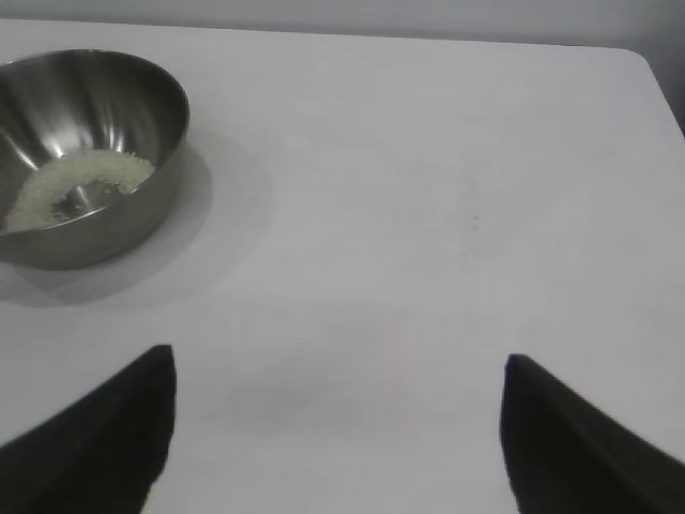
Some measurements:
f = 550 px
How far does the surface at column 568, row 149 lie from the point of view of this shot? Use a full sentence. Looking through the camera, the surface at column 568, row 149 is about 0.506 m away.
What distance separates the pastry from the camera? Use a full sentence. I don't see any pastry in this image.
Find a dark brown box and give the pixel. I can't find the dark brown box in this picture.
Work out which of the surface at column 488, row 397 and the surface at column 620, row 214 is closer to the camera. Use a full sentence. When the surface at column 488, row 397 and the surface at column 620, row 214 are compared by distance to the camera, the closer is the surface at column 488, row 397.
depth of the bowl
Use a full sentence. From the lens, the bowl is about 0.478 m away.
